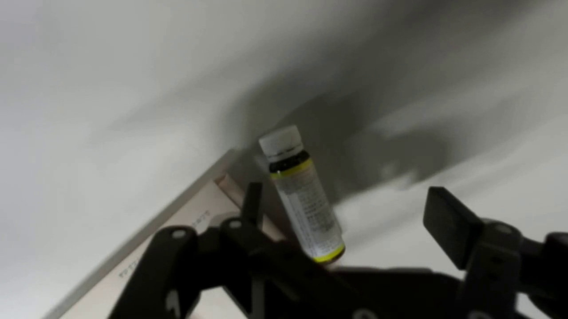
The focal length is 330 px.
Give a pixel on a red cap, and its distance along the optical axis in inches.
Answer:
Red cap not visible.
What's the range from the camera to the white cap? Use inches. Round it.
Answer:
7 inches.
